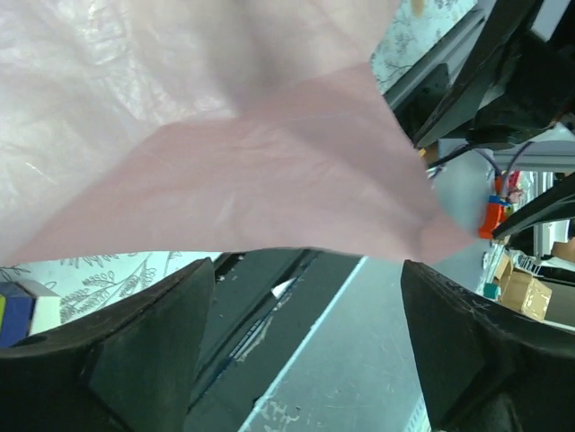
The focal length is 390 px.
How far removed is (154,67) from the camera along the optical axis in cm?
23.7

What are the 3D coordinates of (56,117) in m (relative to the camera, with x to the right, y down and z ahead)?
(-0.117, -0.050, 0.203)

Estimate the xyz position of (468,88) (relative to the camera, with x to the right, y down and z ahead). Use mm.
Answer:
(110, -77, 226)

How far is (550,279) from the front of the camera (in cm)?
423.2

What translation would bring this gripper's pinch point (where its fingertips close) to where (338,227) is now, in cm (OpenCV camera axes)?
(2.1, -1.4, 7.3)

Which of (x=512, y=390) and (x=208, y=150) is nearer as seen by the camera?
(x=512, y=390)

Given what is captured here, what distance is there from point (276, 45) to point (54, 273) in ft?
0.727

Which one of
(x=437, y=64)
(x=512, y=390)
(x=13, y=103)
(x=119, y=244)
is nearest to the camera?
(x=512, y=390)

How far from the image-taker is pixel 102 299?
0.758 ft

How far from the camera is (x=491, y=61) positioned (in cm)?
21.6

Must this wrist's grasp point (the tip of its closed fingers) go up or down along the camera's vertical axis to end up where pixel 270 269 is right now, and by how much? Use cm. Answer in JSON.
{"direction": "down", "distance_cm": 2.5}

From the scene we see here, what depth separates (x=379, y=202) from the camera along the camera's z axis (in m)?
0.240

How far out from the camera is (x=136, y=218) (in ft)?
0.745

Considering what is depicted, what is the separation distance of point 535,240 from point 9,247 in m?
1.502

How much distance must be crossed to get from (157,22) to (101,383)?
22.3cm

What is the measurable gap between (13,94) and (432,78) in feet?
1.531

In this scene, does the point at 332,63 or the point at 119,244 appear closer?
the point at 119,244

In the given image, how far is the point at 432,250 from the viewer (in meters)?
0.214

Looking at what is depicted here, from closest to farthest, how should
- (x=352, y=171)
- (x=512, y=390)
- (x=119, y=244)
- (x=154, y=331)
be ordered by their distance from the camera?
(x=512, y=390) → (x=154, y=331) → (x=119, y=244) → (x=352, y=171)

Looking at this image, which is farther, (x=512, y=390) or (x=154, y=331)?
(x=154, y=331)

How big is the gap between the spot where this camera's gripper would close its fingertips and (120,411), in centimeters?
8.4

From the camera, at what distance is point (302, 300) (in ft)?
1.195

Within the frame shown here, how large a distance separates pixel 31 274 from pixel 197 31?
173 mm

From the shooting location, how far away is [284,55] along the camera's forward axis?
31.4 centimetres

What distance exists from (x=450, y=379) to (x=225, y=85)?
9.49 inches

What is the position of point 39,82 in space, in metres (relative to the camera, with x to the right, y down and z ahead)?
(-0.120, -0.065, 0.196)

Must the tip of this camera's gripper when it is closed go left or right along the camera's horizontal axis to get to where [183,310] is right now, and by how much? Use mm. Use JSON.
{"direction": "left", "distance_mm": 38}
